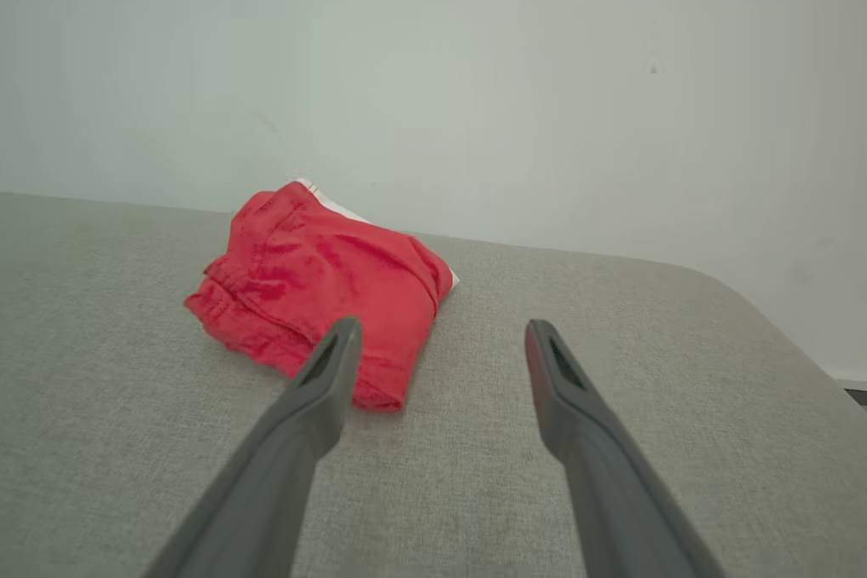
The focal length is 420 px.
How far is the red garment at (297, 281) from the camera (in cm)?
25.2
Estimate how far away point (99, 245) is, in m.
0.359
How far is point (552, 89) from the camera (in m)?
0.573
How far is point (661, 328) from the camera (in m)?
0.339
